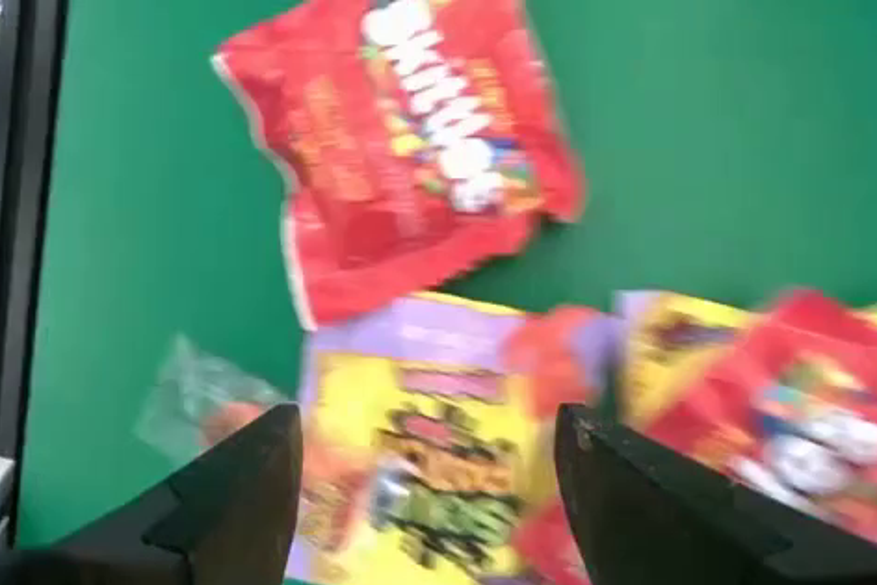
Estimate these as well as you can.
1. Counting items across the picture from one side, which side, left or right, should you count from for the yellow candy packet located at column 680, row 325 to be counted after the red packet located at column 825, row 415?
Right.
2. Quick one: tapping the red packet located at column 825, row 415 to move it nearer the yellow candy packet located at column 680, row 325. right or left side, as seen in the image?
Right.
